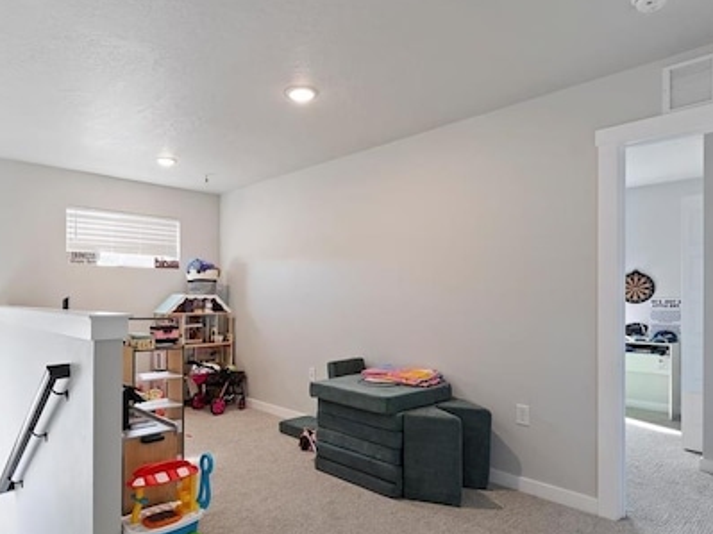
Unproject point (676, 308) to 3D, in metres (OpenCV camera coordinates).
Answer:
(3.78, 0.53, 6.29)

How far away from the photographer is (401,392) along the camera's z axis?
3195mm

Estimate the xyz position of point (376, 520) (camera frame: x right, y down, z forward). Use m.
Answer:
(0.10, 1.46, 2.67)

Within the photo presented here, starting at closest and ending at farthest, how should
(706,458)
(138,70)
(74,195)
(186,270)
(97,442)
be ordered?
(97,442) → (138,70) → (706,458) → (74,195) → (186,270)

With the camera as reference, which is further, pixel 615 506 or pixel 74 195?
pixel 74 195

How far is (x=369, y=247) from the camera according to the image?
423 cm

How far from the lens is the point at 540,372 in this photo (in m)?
3.19

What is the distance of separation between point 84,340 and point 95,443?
1.56 ft

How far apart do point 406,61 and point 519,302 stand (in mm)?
1674

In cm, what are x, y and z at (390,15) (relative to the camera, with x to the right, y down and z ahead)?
(13, -113, 229)

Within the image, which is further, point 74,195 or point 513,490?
point 74,195

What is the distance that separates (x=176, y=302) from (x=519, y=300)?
3486 mm

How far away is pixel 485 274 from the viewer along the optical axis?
3481mm

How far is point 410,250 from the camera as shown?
3.92 metres

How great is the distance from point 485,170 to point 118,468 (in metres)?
2.94

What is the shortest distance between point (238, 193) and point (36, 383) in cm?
327

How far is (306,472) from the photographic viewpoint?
336 cm

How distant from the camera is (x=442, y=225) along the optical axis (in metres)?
3.73

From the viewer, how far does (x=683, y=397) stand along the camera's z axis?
4.45 meters

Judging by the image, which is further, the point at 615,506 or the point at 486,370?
the point at 486,370

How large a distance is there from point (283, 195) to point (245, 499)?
10.2ft

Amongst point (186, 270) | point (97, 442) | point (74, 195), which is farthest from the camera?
point (186, 270)

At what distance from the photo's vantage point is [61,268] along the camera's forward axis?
444cm
